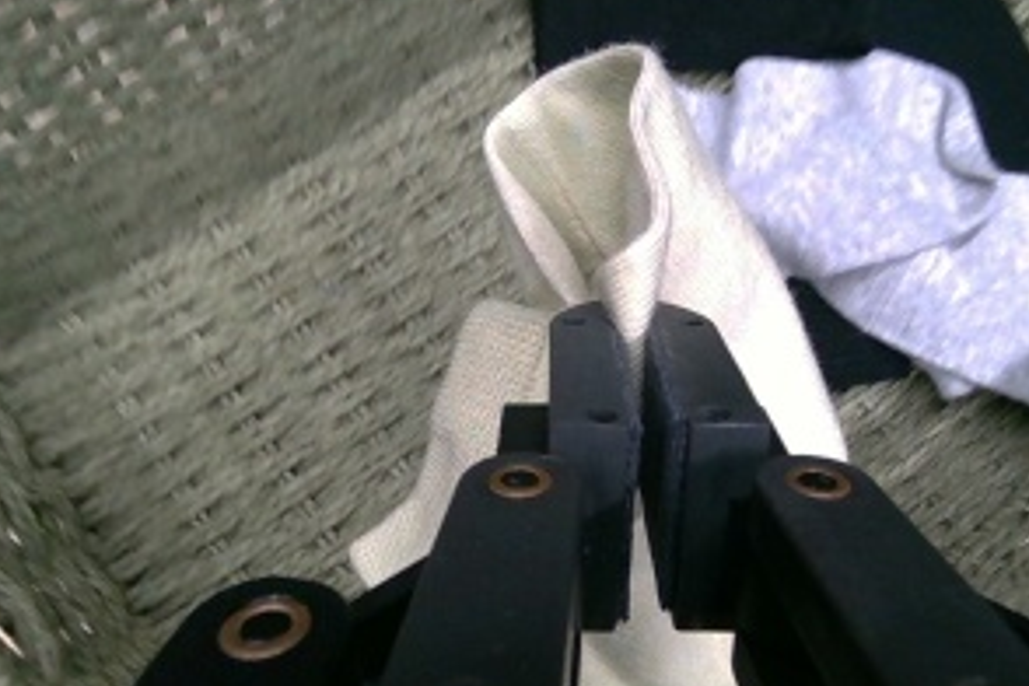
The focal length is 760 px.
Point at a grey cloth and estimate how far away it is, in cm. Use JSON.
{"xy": [943, 246], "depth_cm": 21.3}
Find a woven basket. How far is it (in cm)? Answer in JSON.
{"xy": [169, 218], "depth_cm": 22.5}
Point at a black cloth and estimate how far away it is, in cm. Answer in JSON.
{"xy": [719, 5], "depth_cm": 23.9}
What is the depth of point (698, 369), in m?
0.094
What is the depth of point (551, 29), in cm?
23.3
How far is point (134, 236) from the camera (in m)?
0.223
